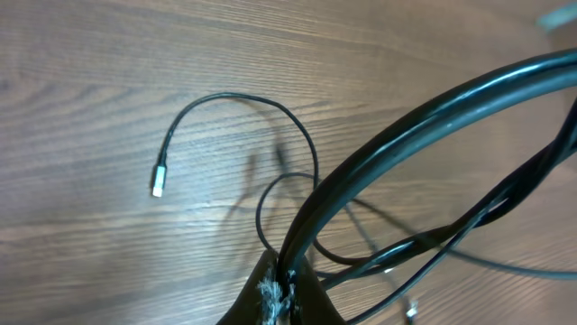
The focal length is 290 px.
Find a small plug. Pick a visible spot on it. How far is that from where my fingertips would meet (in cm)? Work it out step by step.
Where the fingertips would meet: pixel (286, 266), depth ≈ 9.5 cm
Small plug: pixel (159, 176), depth ≈ 28.7 cm
Forward = object depth - fingertip depth = 28.7 - 9.5 = 19.2 cm
Right of the fingertips ≈ -12.7 cm
Down from the fingertips ≈ -2.1 cm
Distance = √(forward² + right² + down²) = √(19.2² + (-12.7)² + (-2.1)²) = 23.1 cm
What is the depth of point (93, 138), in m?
0.27
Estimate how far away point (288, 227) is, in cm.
34.3
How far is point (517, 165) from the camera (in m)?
0.61
